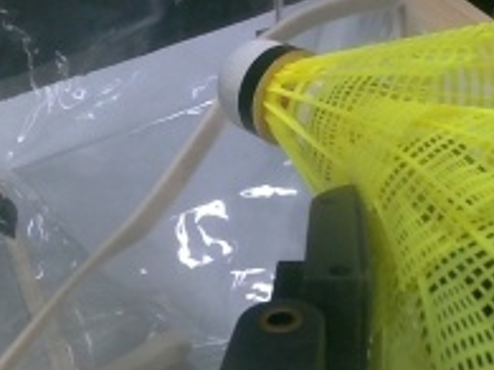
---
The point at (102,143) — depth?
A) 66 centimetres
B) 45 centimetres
B
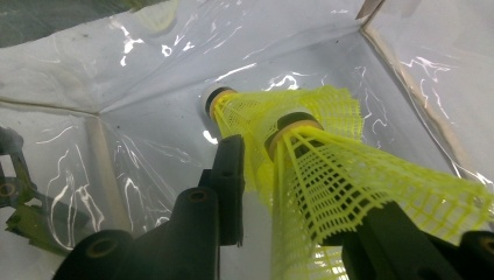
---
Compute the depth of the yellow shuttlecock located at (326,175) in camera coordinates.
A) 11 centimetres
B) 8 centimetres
B
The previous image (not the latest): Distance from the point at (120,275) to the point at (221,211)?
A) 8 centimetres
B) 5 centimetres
A
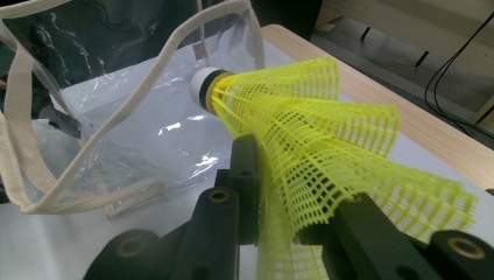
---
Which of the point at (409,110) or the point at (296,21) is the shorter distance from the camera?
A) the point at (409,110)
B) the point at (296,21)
A
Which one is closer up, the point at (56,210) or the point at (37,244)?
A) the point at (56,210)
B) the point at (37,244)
A
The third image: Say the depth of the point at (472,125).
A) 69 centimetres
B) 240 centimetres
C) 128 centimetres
C
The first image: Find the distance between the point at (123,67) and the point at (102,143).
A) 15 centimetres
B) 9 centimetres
B
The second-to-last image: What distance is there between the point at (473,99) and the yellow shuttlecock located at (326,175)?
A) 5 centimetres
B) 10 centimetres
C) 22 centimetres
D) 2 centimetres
C
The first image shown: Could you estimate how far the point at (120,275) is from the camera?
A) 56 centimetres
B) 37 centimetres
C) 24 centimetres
B
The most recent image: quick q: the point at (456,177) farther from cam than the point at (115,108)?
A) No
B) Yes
A
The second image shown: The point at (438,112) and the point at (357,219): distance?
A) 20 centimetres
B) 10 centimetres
A
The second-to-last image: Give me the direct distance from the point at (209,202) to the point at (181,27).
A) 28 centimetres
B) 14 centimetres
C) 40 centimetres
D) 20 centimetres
D
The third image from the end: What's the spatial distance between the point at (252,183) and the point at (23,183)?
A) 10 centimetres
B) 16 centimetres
B
